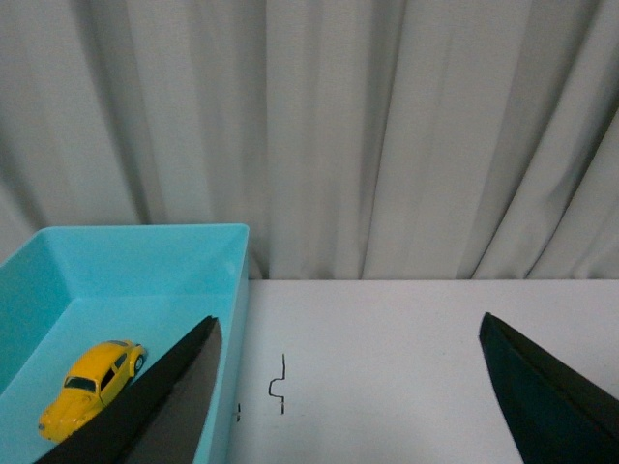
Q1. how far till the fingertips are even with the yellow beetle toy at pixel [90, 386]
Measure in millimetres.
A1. Counting only the direction the gripper points, the yellow beetle toy at pixel [90, 386] is ahead of the jaw tips by 143 mm.

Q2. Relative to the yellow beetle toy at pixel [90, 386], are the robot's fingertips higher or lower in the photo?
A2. In the photo, the robot's fingertips appear higher than the yellow beetle toy at pixel [90, 386].

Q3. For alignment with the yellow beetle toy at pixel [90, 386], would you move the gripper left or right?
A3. The yellow beetle toy at pixel [90, 386] is positioned to the gripper's left.

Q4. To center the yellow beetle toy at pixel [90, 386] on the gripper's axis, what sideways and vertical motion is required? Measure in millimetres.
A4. To line the gripper up with the yellow beetle toy at pixel [90, 386] in its own frame, it should move 196 mm left and 205 mm down.

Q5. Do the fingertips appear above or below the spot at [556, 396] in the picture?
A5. In the picture, the fingertips are above the spot at [556, 396].

